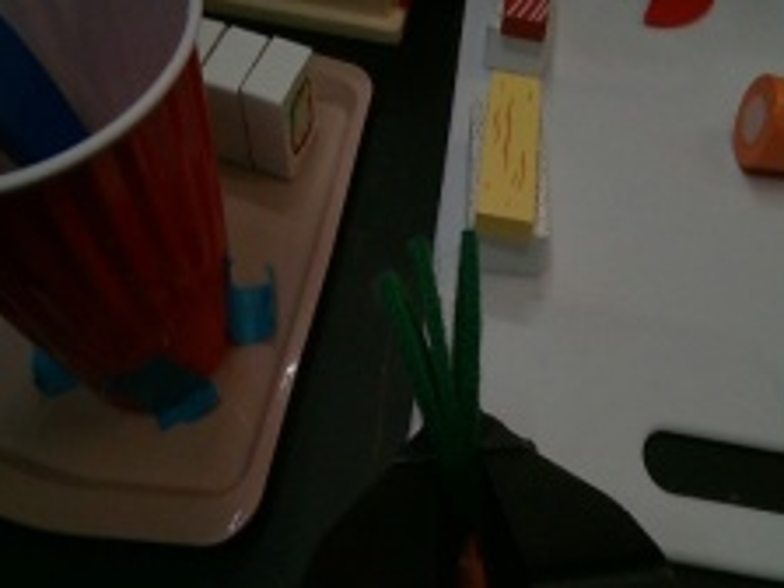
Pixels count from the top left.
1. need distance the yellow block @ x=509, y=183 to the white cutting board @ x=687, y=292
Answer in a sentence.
The vector from the yellow block @ x=509, y=183 to the white cutting board @ x=687, y=292 has a length of 0.096 m.
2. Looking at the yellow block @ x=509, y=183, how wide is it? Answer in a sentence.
The breadth of the yellow block @ x=509, y=183 is about 0.023 m.
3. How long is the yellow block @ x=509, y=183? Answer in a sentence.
In real life, the yellow block @ x=509, y=183 is about 0.071 m long.
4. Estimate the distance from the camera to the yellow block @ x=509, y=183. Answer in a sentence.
In camera coordinates, the yellow block @ x=509, y=183 has a depth of 0.232 m.
